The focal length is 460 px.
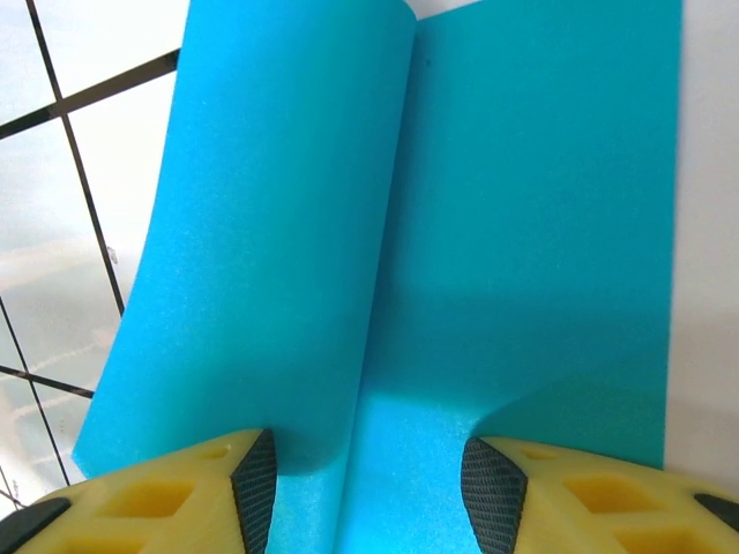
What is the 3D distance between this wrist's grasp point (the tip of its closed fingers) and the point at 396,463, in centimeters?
1.1

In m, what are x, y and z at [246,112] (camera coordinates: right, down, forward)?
(-0.020, -0.028, 0.075)

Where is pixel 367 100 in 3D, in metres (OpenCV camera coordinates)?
(0.000, -0.029, 0.072)

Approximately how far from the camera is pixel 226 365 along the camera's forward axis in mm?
90

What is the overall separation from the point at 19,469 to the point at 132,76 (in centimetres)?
26.5

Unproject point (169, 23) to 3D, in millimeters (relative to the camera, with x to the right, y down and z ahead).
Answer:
(-44, -56, 99)

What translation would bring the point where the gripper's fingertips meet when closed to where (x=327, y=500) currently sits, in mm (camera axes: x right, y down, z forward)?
(-11, 15, 9)

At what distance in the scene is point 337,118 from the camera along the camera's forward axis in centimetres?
7.2

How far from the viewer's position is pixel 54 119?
0.134 m

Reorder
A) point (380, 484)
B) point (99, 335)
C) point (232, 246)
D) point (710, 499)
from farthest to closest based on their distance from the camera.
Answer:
point (99, 335) → point (380, 484) → point (232, 246) → point (710, 499)

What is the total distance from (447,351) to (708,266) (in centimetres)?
4.3

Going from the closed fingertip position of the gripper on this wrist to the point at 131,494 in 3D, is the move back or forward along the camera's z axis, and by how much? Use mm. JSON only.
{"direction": "back", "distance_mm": 25}

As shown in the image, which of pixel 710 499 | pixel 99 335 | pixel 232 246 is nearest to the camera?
pixel 710 499

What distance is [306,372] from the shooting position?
8.7 cm

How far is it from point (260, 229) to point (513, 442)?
58 millimetres

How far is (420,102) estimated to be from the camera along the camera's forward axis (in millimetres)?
74

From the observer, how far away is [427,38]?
0.232 ft

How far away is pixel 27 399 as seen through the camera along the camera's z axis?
0.221 meters

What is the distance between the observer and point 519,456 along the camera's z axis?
0.245 ft

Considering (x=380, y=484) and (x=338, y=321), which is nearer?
(x=338, y=321)

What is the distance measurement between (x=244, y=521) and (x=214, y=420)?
0.080ft

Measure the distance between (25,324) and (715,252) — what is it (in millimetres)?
235

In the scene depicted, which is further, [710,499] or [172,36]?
[172,36]

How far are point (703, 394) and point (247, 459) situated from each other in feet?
0.237

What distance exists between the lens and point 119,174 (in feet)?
0.411

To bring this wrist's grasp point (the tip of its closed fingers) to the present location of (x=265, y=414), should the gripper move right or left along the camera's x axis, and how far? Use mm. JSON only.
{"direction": "left", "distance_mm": 23}
